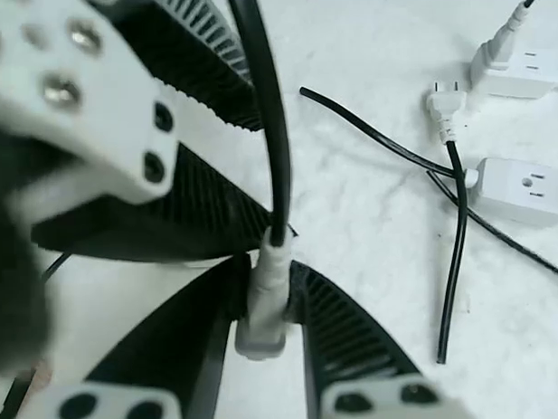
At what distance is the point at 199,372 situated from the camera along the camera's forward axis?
83 millimetres

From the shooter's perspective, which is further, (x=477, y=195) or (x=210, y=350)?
(x=477, y=195)

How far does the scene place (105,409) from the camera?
69mm

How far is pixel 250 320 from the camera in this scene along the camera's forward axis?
0.121 metres

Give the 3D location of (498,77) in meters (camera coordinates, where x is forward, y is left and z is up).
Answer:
(0.258, -0.136, 0.082)

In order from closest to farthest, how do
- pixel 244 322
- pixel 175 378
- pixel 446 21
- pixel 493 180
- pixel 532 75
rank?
1. pixel 175 378
2. pixel 244 322
3. pixel 493 180
4. pixel 532 75
5. pixel 446 21

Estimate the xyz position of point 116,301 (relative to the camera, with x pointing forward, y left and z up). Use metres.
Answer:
(0.217, 0.086, -0.049)

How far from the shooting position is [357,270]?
8.73 inches

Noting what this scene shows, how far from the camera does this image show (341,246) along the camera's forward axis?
0.745ft

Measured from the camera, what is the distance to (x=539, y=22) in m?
0.289

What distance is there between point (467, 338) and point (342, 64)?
18.4 cm

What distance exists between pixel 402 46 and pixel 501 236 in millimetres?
143

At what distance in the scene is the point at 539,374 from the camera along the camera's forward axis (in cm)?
20.0

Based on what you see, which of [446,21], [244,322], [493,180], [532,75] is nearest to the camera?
[244,322]

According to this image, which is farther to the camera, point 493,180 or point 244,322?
point 493,180

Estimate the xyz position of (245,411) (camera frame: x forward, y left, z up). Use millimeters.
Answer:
(196, 16, -95)

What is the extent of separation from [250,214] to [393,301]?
12.1 cm

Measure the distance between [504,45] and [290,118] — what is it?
0.134 metres

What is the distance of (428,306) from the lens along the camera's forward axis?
8.42 inches

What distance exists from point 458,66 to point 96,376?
0.280 m

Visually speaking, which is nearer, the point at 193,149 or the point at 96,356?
the point at 96,356

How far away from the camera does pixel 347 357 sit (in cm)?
8.8

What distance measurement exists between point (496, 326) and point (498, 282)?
0.90 inches
